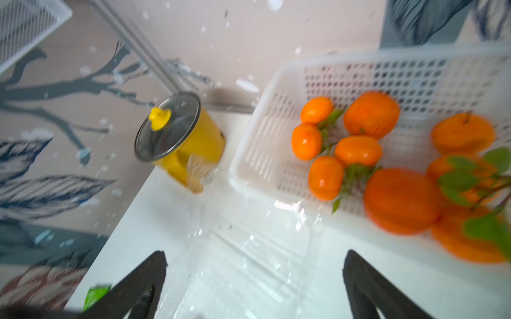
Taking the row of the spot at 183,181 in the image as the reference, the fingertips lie below it.
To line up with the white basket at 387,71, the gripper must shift right.
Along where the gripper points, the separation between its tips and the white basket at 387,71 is 249 millimetres.
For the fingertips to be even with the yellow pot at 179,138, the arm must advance 253 millimetres.
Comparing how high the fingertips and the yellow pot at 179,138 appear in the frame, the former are lower.
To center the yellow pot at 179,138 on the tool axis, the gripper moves 143 millimetres left and 32 millimetres down.
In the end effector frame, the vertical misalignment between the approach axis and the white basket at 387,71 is 76 millimetres up.
